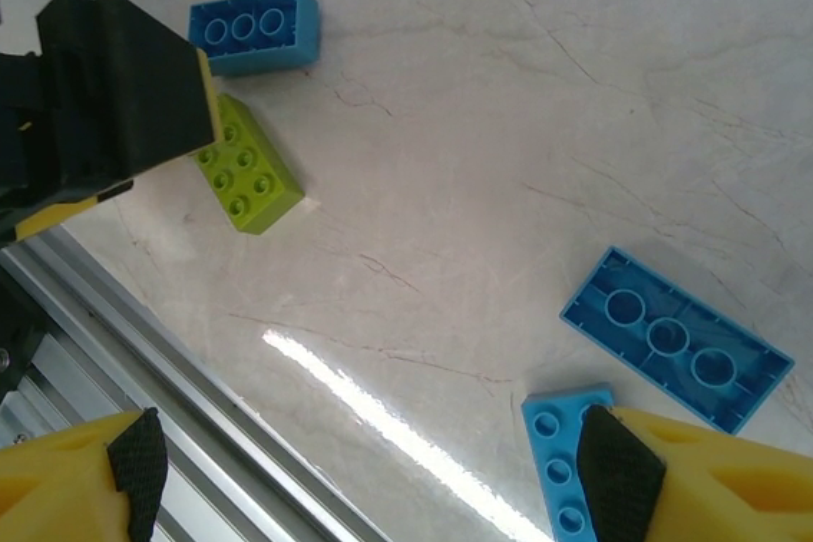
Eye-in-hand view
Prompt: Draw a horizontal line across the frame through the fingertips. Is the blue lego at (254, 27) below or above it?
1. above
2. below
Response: 1

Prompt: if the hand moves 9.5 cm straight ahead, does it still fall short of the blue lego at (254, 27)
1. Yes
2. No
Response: 1

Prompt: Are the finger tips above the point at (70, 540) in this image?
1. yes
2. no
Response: 1

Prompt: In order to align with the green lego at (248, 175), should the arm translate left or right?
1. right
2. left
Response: 2

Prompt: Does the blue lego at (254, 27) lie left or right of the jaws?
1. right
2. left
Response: 2

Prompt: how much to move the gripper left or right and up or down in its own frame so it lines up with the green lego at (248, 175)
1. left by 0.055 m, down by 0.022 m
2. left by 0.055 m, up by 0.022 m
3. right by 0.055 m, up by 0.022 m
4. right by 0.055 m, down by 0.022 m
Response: 1

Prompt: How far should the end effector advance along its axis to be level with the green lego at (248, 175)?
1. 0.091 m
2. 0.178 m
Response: 2

